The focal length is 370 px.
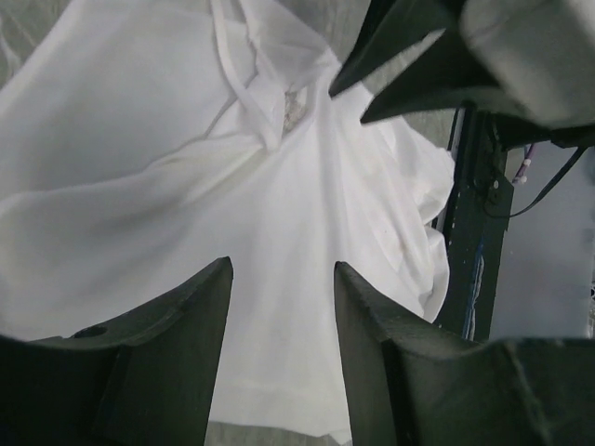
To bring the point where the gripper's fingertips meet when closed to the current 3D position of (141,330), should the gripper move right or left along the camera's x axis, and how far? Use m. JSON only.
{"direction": "left", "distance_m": 0.027}

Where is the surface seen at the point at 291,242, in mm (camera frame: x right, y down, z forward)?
(-4, 13, 274)

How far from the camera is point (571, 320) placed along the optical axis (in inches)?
24.43

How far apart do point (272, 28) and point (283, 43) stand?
13mm

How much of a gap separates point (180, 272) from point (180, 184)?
54 millimetres

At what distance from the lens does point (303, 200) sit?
0.924ft

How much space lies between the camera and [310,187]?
28.6 cm

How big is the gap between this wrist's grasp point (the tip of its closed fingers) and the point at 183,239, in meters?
0.10

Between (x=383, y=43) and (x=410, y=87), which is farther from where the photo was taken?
(x=410, y=87)

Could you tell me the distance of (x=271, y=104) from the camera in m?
0.27

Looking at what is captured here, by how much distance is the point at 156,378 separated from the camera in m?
0.07

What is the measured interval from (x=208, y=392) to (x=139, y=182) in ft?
0.45

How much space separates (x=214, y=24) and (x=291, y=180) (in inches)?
4.65

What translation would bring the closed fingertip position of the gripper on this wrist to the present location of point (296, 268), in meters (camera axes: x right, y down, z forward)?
(0.006, 0.015, 0.126)

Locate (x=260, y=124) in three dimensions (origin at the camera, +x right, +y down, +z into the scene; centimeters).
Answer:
(-2.6, -7.2, 26.2)

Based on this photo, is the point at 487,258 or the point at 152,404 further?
the point at 487,258

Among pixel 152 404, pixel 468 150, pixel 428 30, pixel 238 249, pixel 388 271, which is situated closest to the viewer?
pixel 152 404

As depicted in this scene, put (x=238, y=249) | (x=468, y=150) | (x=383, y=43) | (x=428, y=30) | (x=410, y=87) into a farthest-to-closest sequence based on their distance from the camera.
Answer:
(x=468, y=150)
(x=238, y=249)
(x=410, y=87)
(x=383, y=43)
(x=428, y=30)

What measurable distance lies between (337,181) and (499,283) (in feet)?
0.98

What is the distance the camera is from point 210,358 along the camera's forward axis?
0.384 feet

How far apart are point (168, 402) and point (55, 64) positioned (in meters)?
0.19

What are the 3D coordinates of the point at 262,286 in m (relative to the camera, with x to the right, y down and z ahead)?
(-0.024, 0.043, 0.258)

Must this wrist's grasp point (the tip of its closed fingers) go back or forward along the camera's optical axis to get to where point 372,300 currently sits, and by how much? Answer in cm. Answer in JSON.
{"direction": "back", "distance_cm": 5.0}

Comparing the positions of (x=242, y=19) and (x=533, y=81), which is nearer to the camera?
(x=533, y=81)

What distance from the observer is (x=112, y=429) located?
6.2 centimetres

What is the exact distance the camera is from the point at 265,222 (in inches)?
10.28

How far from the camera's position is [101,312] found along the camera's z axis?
19.4cm
